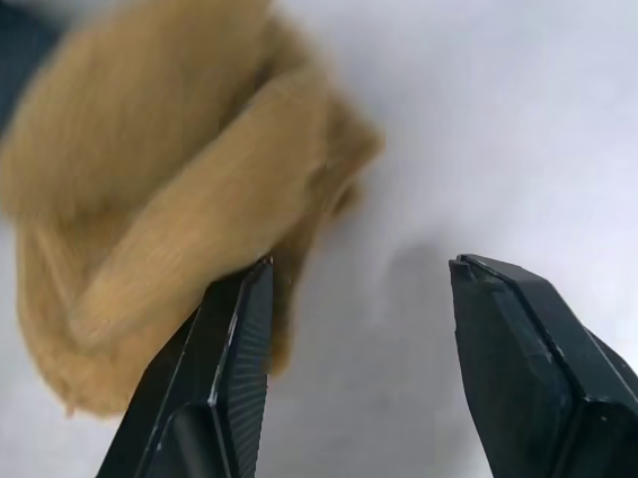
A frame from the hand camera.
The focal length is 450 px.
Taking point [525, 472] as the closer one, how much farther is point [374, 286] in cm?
5.2 centimeters.

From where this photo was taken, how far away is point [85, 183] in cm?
8.2 centimeters.

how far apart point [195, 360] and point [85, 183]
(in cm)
4.1 centimeters.

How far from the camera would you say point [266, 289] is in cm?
8.1 centimeters.

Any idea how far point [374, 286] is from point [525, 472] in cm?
5.9 centimeters.

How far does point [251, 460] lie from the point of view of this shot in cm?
7.4 centimeters.

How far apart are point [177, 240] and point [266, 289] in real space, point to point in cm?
1.8 centimeters.

